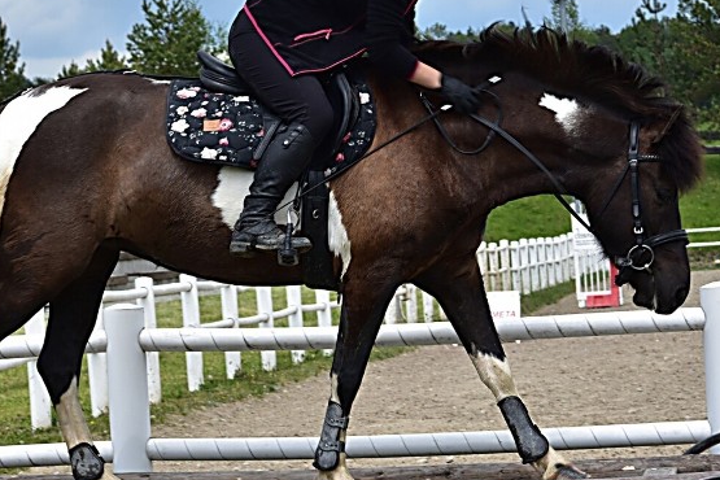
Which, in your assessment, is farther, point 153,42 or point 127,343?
point 153,42

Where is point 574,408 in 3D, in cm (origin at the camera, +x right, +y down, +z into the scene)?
(175, 137, 1066)

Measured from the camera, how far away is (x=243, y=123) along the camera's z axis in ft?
15.7

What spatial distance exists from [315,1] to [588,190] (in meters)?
1.24

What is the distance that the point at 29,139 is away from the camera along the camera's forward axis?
16.0ft

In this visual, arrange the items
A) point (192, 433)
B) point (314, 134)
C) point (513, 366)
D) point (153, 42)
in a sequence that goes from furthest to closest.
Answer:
point (153, 42) → point (513, 366) → point (192, 433) → point (314, 134)

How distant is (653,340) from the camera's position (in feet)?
54.6

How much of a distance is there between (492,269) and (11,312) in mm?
17927

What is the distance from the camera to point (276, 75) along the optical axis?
4.74 m

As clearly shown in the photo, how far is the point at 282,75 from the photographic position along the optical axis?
4.74 metres

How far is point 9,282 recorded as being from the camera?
15.8 feet

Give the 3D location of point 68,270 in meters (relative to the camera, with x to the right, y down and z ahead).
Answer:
(-1.09, 0.11, 4.81)

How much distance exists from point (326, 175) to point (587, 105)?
1.03 metres

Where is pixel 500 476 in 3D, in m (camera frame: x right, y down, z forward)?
(0.53, 0.90, 4.94)

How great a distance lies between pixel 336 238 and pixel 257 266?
13.5 inches

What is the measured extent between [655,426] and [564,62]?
1.51 m

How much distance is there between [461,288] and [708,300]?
1.01m

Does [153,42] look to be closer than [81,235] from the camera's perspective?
No

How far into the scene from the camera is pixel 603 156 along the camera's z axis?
485 cm

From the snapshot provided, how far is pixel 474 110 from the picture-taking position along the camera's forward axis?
15.8ft

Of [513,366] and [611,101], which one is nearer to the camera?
[611,101]

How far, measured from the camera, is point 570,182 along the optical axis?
486cm

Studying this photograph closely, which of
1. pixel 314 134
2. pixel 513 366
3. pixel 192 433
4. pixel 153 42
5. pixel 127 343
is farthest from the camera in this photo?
pixel 153 42
